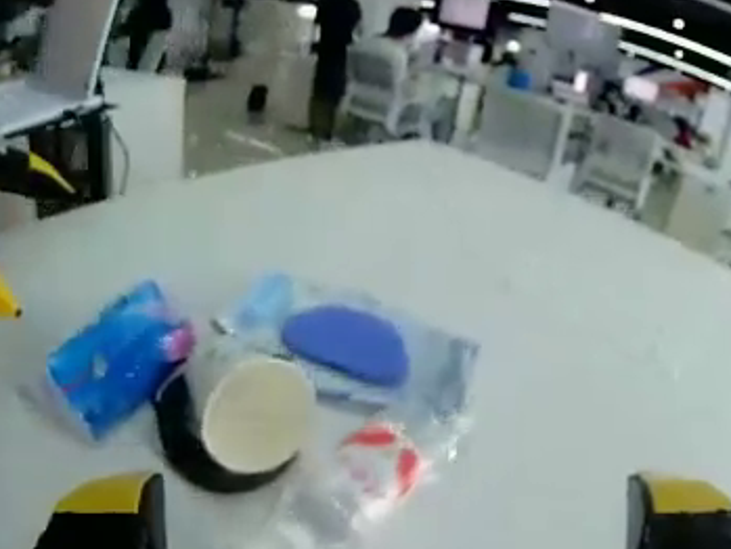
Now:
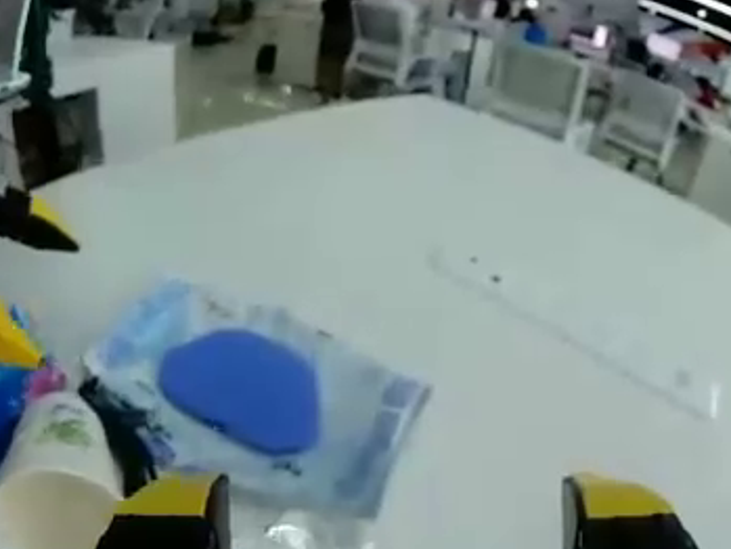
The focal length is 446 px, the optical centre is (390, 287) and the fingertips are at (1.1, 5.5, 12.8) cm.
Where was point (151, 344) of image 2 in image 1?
[273, 313]
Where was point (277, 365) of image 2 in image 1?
[370, 327]
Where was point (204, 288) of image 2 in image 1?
[301, 276]
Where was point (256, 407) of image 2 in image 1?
[362, 352]
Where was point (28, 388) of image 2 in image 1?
[171, 342]
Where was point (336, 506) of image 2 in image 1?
[430, 410]
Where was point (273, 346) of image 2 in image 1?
[365, 315]
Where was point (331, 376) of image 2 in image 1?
[410, 335]
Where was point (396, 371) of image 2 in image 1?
[454, 334]
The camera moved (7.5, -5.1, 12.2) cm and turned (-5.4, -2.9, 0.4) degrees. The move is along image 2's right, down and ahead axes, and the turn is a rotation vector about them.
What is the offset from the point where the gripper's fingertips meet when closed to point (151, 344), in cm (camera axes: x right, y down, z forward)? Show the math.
In image 1: (273, 313)
Lens distortion: too large to triangulate
Depth by eye ≈ 26.7 cm
Right of the camera ≈ -16.0 cm
Down from the camera ≈ 3.8 cm
From the fingertips = (right, down, depth) − fingertips = (-16.0, 3.8, 26.7) − (1.1, 5.5, 12.8) = (-17.1, -1.7, 13.9) cm
If I closed now, would that point be between the fingertips? no
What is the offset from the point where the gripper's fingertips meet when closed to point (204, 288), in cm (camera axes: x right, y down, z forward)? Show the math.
In image 1: (301, 276)
Lens distortion: too large to triangulate
Depth by eye ≈ 32.5 cm
Right of the camera ≈ -14.5 cm
Down from the camera ≈ 0.1 cm
From the fingertips = (right, down, depth) − fingertips = (-14.5, 0.1, 32.5) − (1.1, 5.5, 12.8) = (-15.6, -5.4, 19.7) cm
If I closed now, would that point be between the fingertips? no
